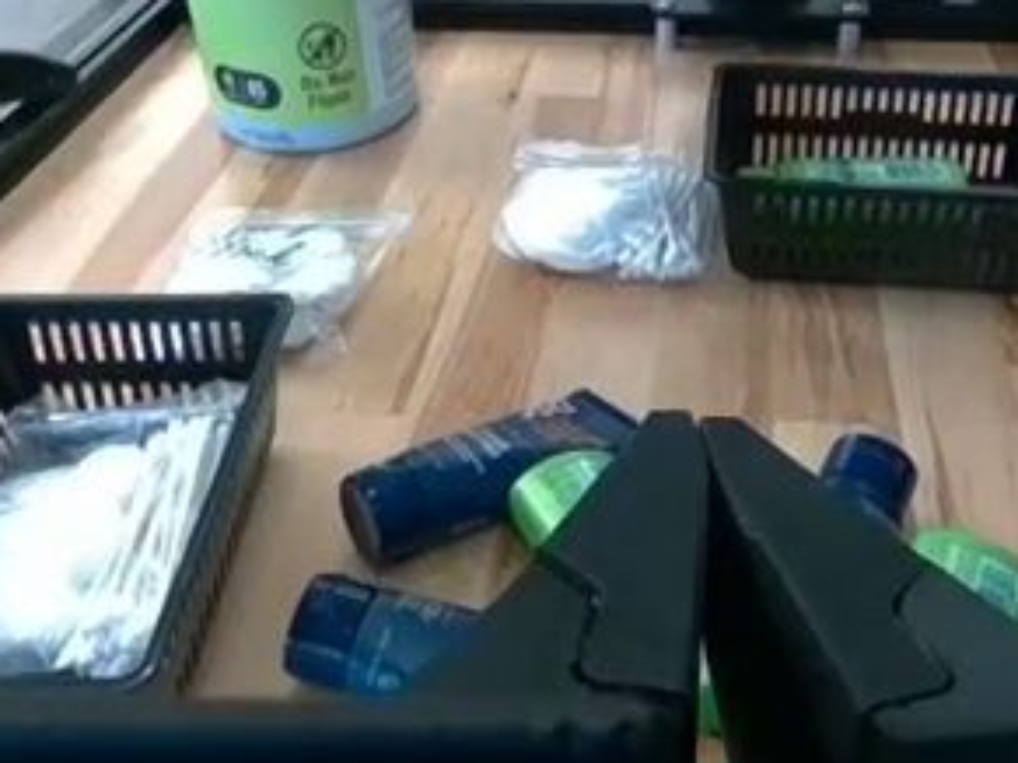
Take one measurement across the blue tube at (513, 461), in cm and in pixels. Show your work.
Physical span ≈ 10.2 cm
Opposite edges: (351, 527), (627, 416)
Span in the image = √((627 - 351)² + (527 - 416)²) = 297 px
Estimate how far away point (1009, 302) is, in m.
0.46
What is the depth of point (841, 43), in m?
0.67
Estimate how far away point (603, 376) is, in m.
0.43
